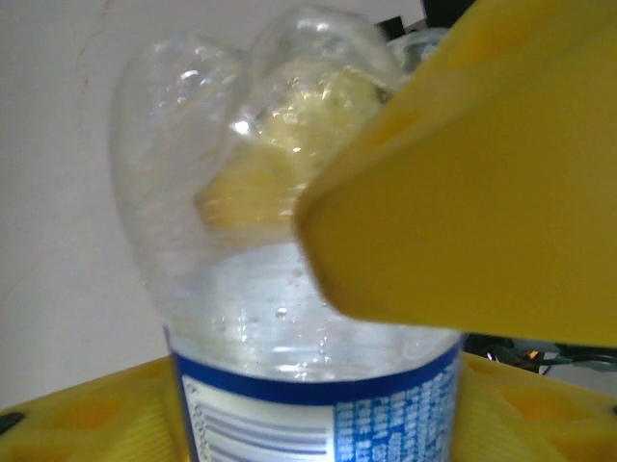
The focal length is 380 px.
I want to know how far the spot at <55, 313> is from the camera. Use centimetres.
21.2cm or so.
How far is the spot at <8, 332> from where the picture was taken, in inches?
Close to 7.8in.
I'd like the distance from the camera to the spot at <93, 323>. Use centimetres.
Roughly 22.2cm.
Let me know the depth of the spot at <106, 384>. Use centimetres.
Depth: 7.5cm.
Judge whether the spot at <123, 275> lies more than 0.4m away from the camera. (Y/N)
N
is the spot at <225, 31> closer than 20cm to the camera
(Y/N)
N
